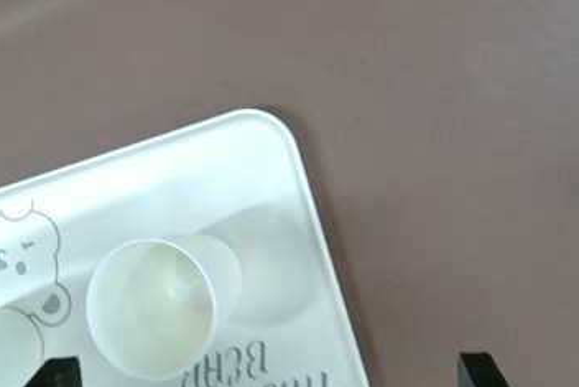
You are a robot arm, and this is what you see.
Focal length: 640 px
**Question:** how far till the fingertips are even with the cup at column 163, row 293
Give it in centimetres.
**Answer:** 26.0

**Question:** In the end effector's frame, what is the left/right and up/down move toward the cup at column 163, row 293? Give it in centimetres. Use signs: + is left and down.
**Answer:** +8.7, +8.0

